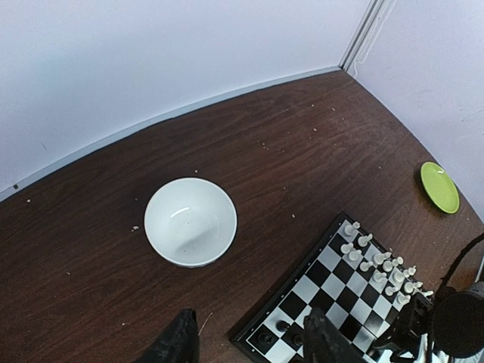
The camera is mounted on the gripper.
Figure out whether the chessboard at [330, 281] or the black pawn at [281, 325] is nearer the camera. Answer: black pawn
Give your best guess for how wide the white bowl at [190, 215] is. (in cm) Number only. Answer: 11.7
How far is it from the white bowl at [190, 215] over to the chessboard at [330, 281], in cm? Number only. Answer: 22.8
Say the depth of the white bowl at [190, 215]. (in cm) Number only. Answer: 35.6
